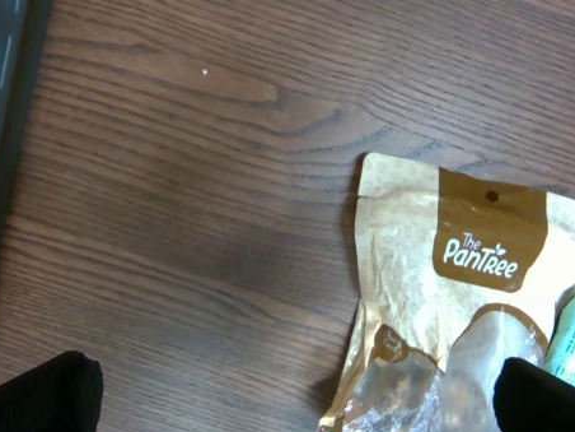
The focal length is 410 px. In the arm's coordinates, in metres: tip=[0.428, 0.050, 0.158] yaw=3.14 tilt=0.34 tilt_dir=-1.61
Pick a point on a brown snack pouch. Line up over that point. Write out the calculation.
Brown snack pouch: pixel (476, 247)
Spot straight below the gripper: (288, 254)
Offset right in the picture ≈ 0.103 m
Offset up in the picture ≈ 0.010 m
Picture right, in the arm's axes = (cos(yaw), sin(yaw)) = (cos(3.14), sin(3.14)) = (-1.000, 0.002)
Picture up, in the arm's axes = (-sin(yaw), cos(yaw)) = (-0.002, -1.000)
Move = offset right * picture right + offset up * picture up = 0.103 * (-1.000, 0.002) + 0.010 * (-0.002, -1.000) = (-0.103, -0.010) m
Target = tip + move = (0.428, 0.050) + (-0.103, -0.010) = (0.325, 0.040) m
Distance to move = sqrt((-0.103)^2 + (-0.010)^2) = 0.103 m
Lined up to begin with (within 0.02 m)? 0.103 >= 0.02, so no
